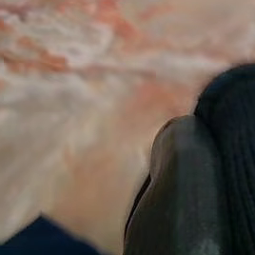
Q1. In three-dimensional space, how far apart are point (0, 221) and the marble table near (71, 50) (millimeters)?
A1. About 221 mm, straight-line.

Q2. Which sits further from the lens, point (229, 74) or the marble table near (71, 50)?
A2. The farther one is the marble table near (71, 50).

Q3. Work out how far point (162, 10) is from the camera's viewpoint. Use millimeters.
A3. It's roughly 479 mm from the lens.

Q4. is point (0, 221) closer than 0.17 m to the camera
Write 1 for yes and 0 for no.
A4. 0

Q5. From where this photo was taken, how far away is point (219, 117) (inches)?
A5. It's 3.1 in away.

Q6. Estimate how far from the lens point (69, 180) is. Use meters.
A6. I'd say 0.320 m.

